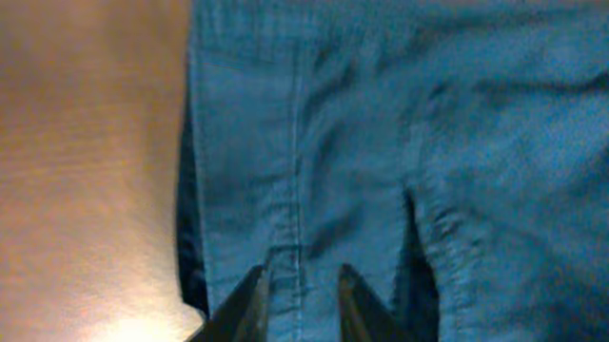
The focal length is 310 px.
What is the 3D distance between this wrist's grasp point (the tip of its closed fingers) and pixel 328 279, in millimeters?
103

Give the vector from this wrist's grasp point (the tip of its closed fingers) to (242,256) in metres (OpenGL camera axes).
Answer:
(-0.037, -0.017, -0.089)

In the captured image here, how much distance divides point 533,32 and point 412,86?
8.1 cm

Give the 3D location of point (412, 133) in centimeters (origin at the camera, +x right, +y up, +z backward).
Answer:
(6.7, 2.4, -19.2)

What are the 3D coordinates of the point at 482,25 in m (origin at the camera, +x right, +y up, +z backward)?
(0.107, 0.088, -0.183)

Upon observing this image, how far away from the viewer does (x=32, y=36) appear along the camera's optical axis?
0.532 ft

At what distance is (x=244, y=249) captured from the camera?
184 mm

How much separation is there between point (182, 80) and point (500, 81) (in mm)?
193

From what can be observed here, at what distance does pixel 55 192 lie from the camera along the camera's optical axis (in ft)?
0.565

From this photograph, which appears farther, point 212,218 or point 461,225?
point 461,225

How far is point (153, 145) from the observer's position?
173 mm

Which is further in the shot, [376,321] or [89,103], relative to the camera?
[89,103]

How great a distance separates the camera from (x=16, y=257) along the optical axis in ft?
0.573

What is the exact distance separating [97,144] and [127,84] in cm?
3.8

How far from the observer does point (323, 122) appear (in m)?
0.182

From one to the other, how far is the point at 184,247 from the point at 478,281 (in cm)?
19.4

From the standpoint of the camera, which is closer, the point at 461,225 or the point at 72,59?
the point at 72,59

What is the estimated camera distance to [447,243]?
20.4cm

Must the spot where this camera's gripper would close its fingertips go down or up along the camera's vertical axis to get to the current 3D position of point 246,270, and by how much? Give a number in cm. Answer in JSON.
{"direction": "down", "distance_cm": 2.6}

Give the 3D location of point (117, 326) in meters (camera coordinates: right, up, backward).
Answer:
(-0.113, -0.093, -0.183)

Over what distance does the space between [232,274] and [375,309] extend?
0.136m

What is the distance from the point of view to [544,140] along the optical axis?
0.662 ft

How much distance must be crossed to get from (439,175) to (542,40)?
103mm

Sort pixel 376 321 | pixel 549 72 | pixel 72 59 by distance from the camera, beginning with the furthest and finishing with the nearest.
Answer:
pixel 549 72 → pixel 72 59 → pixel 376 321

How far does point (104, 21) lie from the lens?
16.4cm

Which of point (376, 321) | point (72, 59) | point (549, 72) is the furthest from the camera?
point (549, 72)

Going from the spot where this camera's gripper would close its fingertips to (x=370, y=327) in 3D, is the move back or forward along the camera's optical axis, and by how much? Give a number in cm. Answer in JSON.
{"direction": "back", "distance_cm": 3.7}
